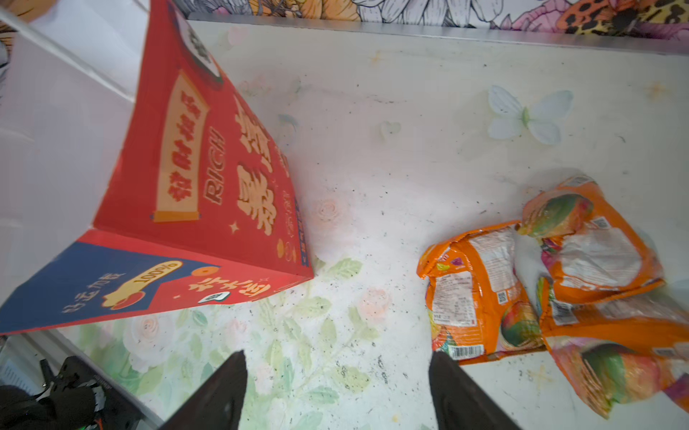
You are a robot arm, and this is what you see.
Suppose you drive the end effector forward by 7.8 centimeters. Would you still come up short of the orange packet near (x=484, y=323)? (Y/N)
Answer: Y.
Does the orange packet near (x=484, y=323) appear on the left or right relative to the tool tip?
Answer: Right.
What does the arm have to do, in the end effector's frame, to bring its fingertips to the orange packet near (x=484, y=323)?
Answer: Right: 16.2 centimeters, then down: 11.7 centimeters, then forward: 12.6 centimeters.
